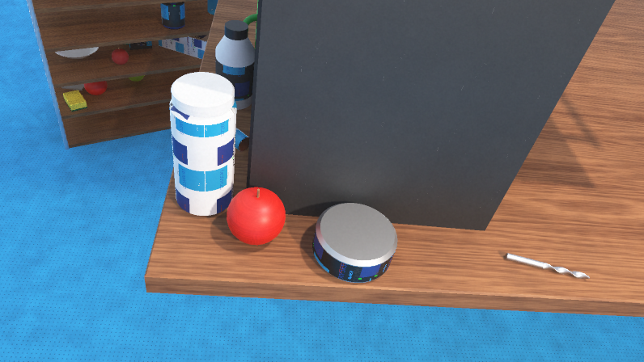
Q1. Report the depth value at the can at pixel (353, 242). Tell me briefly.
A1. Maybe 19.2 inches.

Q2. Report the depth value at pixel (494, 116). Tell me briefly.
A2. Maybe 18.3 inches.

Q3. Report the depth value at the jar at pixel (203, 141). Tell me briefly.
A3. Maybe 17.8 inches.

